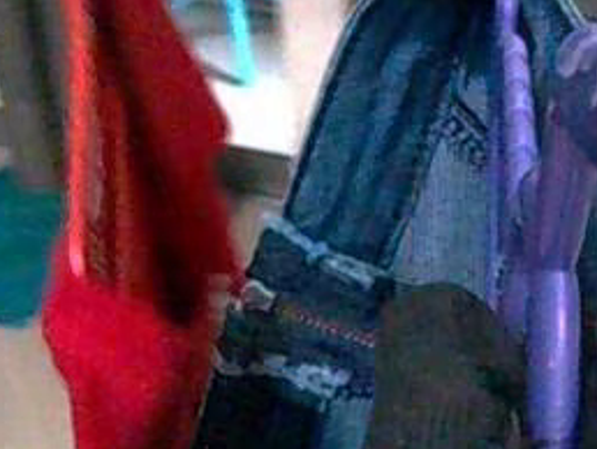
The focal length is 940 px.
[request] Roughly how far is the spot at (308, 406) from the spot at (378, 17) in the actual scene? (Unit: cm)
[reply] 9.0
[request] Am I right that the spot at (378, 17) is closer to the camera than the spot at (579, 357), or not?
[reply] no
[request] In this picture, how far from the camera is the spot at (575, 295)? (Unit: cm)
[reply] 7.9
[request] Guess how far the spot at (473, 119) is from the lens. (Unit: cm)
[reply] 17.7
